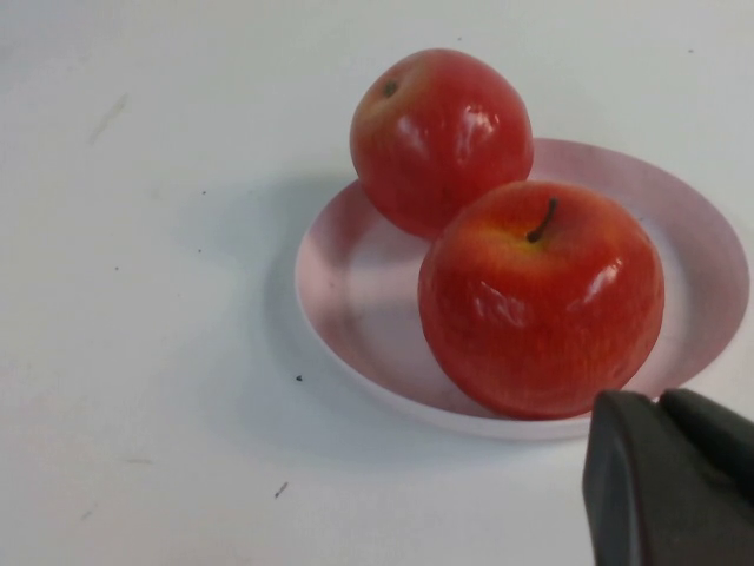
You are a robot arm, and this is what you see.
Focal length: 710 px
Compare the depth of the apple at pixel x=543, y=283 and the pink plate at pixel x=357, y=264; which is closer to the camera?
The apple is nearer the lens.
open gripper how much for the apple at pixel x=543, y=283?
Maybe 8.5cm.
